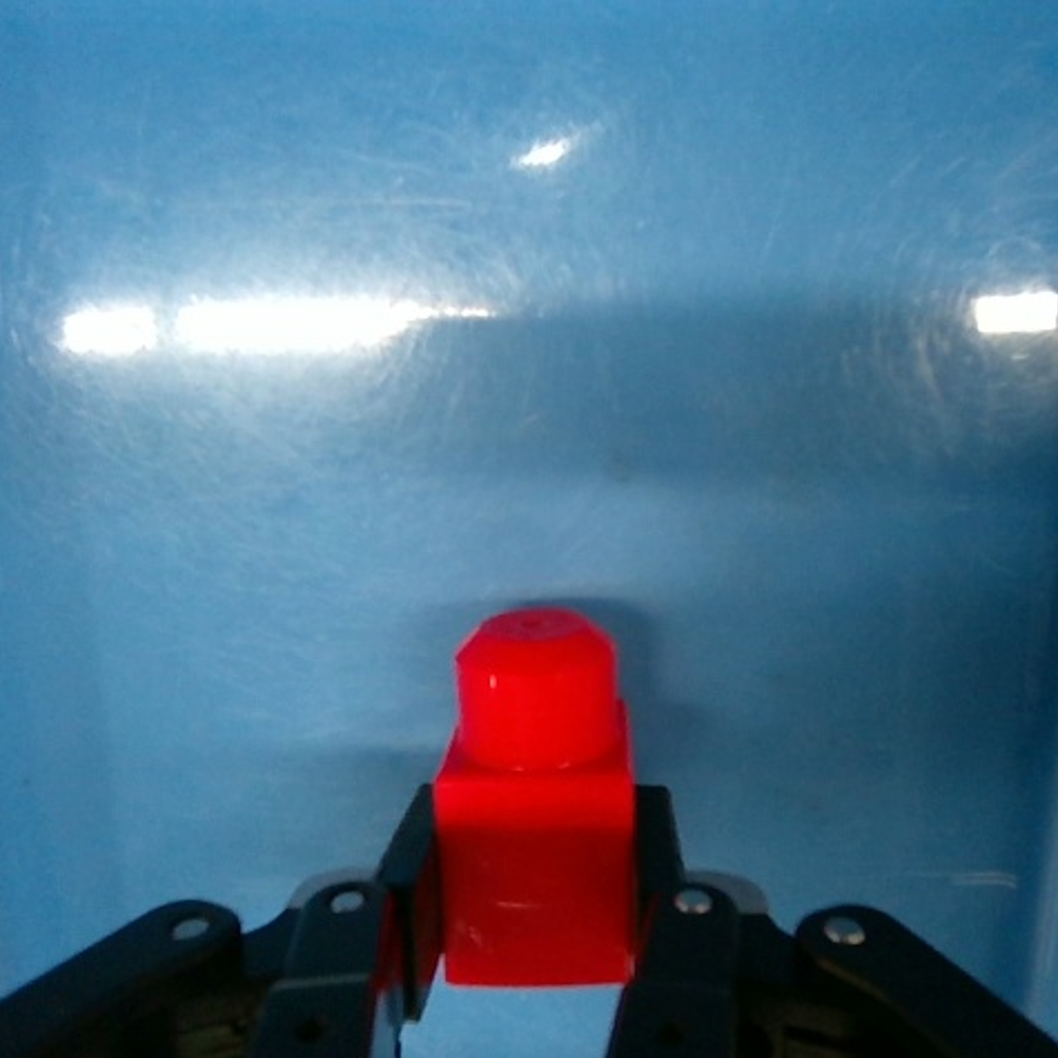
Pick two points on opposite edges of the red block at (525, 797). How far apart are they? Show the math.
Real size ≈ 3.0 cm
Endpoints: (435, 797), (633, 797)
Size in the image = 633 - 435 = 198 px
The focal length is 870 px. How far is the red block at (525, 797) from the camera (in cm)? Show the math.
Distance from the camera = focal length * real size / size in the image = 870 * 3.0 / 198 = 13.2 cm
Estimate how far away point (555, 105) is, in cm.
14.3
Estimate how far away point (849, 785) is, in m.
0.168
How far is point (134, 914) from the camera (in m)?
0.173
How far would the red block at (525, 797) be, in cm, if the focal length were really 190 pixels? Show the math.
Distance from the camera = focal length * real size / size in the image = 190 * 3.0 / 198 = 2.9 cm
